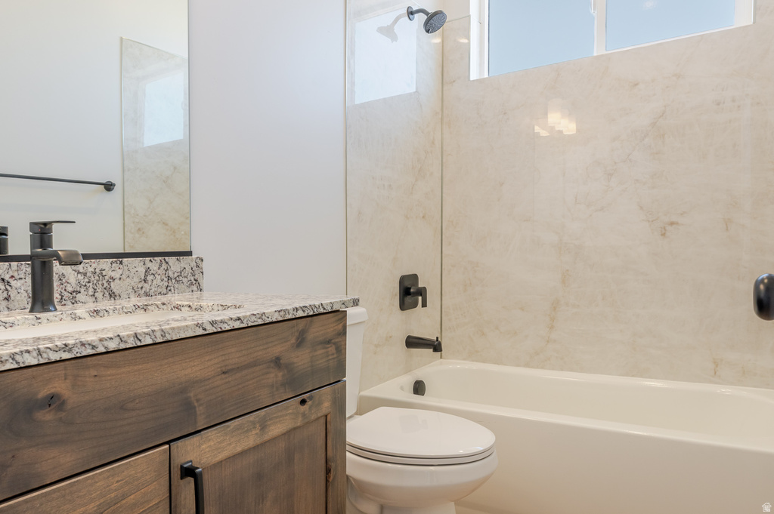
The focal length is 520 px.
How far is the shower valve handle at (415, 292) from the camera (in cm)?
245.1
